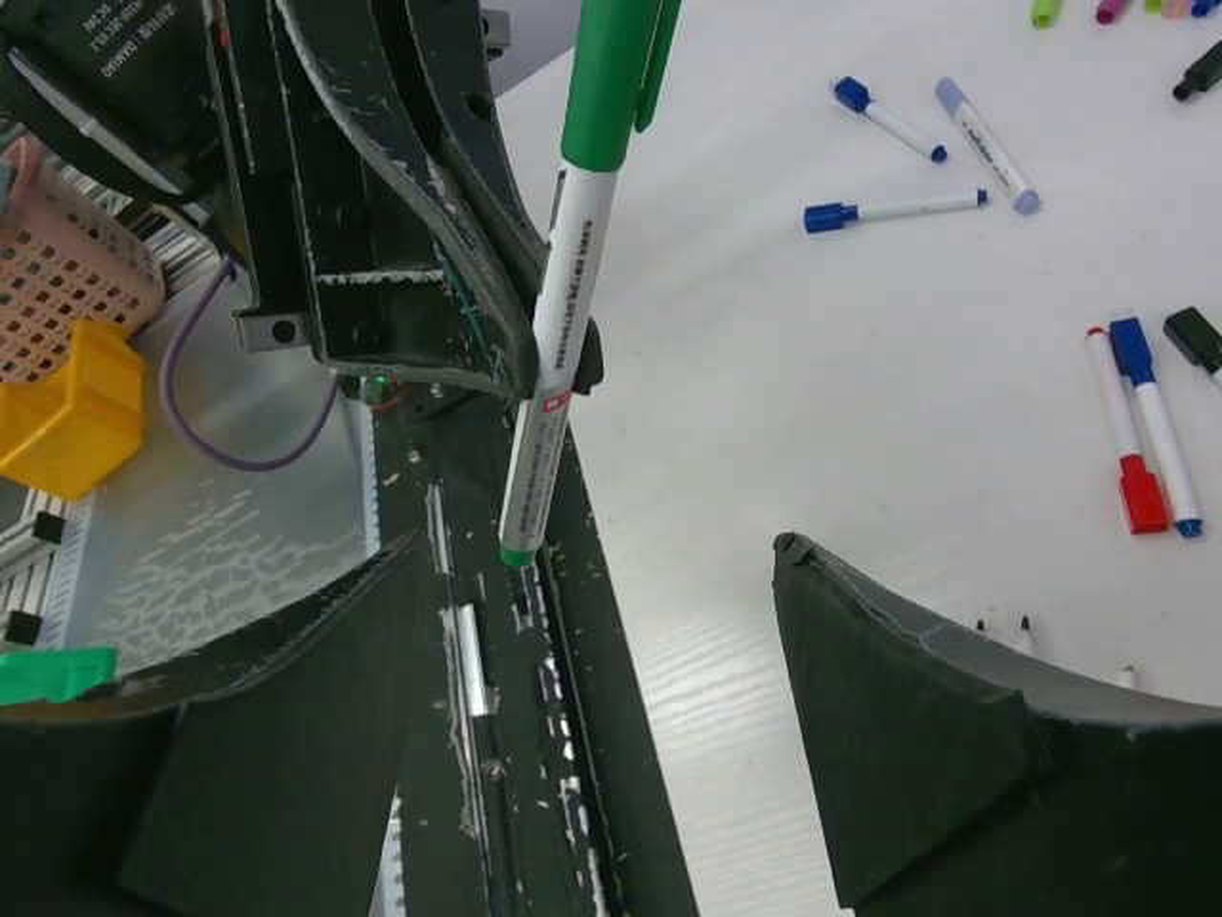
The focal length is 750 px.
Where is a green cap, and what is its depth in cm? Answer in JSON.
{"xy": [625, 37], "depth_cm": 10.7}
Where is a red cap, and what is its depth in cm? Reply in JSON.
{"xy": [1148, 514], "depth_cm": 31.0}
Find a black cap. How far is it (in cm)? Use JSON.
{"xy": [1190, 329], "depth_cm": 33.2}
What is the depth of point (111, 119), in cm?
22.6
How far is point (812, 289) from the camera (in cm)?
45.2
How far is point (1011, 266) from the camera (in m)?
0.398
